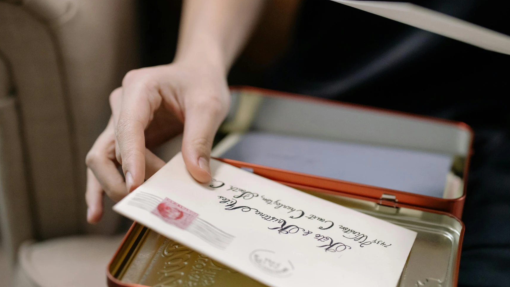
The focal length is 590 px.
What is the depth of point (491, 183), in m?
0.521
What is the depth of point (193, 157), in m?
0.398
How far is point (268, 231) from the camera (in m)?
0.370
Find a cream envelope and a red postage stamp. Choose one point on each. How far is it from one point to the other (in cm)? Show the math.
Cream envelope: pixel (457, 29), depth ≈ 33.1 cm
Red postage stamp: pixel (174, 213), depth ≈ 35.9 cm
Gap across the image ≈ 19.8 cm
Depth gap = 35.9 - 33.1 = 2.8 cm
Straight-line distance = √(gap across the image² + depth gap²) = √(19.8² + 2.8²) = 20.0 cm
